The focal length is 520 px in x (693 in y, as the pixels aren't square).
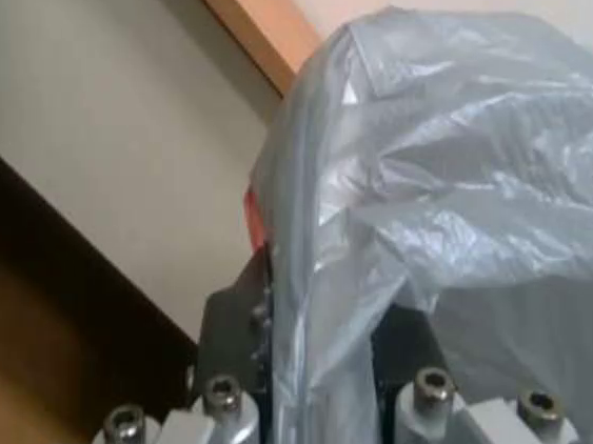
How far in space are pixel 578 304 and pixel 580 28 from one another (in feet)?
1.35

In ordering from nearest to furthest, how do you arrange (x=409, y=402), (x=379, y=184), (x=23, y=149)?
(x=409, y=402) → (x=379, y=184) → (x=23, y=149)

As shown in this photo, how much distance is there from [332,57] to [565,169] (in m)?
0.07

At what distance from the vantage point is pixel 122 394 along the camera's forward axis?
61.3 centimetres

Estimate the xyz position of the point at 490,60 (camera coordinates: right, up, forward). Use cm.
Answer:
(5.9, 3.7, 16.2)

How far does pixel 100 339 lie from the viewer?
0.64 metres

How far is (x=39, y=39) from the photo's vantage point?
0.28 meters

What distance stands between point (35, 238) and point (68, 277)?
57mm

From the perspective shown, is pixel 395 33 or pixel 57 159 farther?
pixel 57 159

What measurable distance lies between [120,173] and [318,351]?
222mm

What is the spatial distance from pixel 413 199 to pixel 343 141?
2.4 centimetres

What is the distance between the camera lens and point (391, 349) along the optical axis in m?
0.12

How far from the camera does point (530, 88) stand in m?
0.16

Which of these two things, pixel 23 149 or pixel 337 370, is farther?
pixel 23 149

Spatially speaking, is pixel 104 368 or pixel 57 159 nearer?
pixel 57 159

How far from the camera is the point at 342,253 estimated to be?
12.7 centimetres

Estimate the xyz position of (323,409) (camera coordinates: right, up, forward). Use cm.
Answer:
(0.6, -3.0, 11.0)

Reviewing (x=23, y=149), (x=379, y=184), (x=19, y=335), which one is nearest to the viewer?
(x=379, y=184)

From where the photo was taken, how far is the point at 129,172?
302mm

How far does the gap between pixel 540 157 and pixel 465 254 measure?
3.8 centimetres

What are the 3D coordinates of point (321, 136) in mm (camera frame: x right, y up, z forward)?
(6, 17, 138)

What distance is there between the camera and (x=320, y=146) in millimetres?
136

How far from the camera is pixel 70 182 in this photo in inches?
11.95
